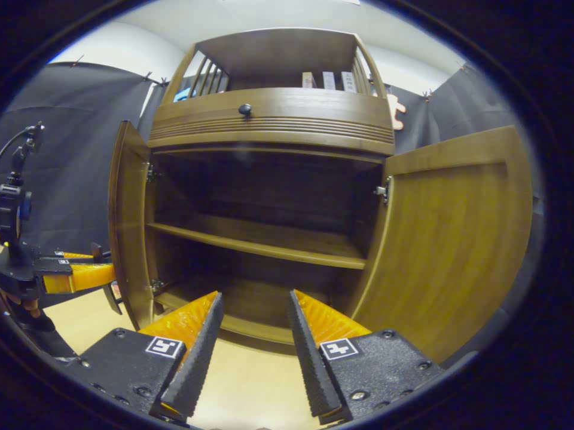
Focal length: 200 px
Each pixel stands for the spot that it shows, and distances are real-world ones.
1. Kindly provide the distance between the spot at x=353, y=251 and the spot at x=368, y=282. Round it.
12 cm
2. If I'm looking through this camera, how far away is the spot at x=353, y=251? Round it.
43 cm
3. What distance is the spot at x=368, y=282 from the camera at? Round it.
31 cm
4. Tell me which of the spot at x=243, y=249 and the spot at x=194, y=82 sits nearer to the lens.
the spot at x=243, y=249
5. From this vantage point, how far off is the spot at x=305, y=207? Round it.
69 cm
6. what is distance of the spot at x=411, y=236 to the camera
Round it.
22 cm
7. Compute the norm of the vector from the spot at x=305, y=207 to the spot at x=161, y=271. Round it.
57 cm
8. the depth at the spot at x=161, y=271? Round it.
51 cm
